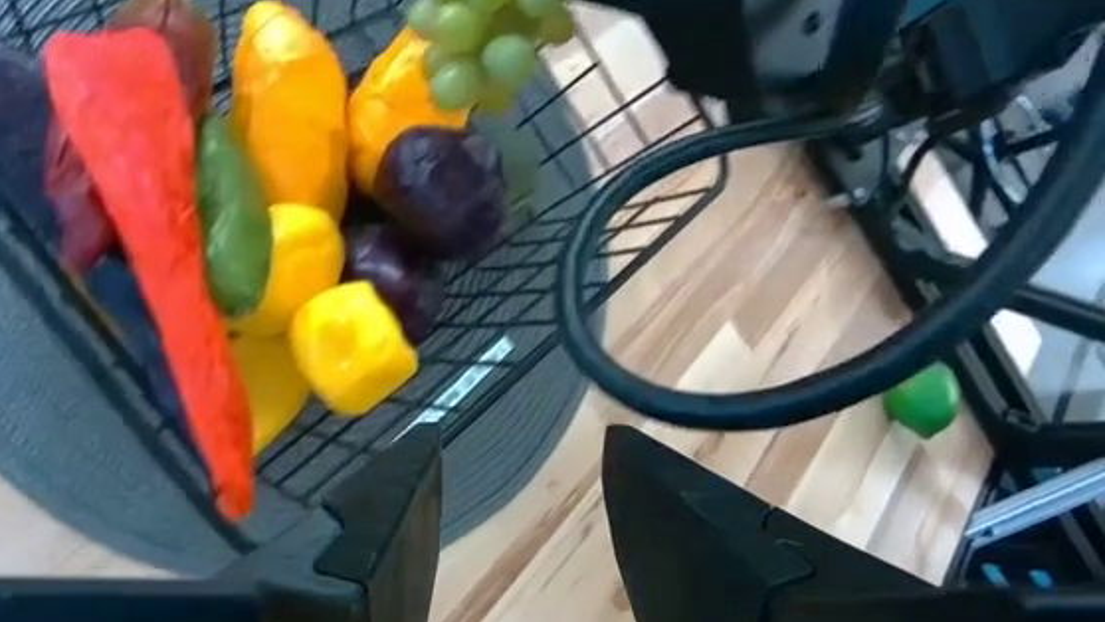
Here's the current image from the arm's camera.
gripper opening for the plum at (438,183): 5.9 cm
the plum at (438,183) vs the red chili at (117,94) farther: the plum
